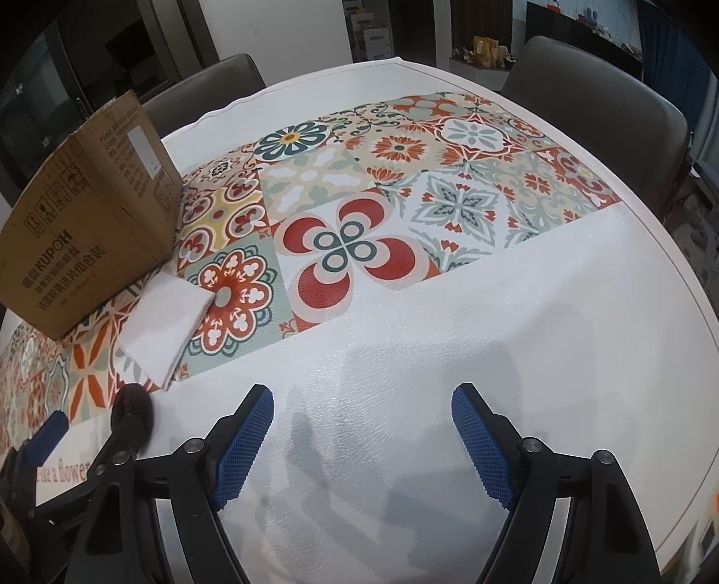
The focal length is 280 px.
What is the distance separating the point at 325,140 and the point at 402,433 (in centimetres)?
29.2

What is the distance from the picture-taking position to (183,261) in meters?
0.21

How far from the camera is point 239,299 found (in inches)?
7.12

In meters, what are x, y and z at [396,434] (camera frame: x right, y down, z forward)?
(0.018, 0.070, 0.126)

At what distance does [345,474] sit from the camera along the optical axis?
0.387ft

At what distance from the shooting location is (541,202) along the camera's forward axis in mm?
197

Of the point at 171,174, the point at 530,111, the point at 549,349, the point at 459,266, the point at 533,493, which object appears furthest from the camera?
the point at 530,111

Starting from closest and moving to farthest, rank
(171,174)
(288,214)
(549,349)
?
(549,349), (288,214), (171,174)

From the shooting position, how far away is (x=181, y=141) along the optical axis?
16.28 inches

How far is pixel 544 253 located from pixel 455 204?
0.08 m

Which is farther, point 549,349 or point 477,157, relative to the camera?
point 477,157

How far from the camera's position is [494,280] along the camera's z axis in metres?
0.16

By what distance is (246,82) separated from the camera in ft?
1.57

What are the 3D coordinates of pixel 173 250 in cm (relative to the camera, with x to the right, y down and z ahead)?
(-17.6, -4.2, 22.6)

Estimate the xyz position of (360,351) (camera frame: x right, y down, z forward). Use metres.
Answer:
(0.001, 0.032, 0.152)

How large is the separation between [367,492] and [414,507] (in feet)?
0.08

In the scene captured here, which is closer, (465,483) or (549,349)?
(465,483)

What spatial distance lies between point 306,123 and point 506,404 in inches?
14.71

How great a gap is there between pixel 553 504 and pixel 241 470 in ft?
0.31

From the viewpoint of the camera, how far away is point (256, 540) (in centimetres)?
10.0

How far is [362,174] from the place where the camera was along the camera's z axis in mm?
235

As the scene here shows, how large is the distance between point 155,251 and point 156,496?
0.701ft
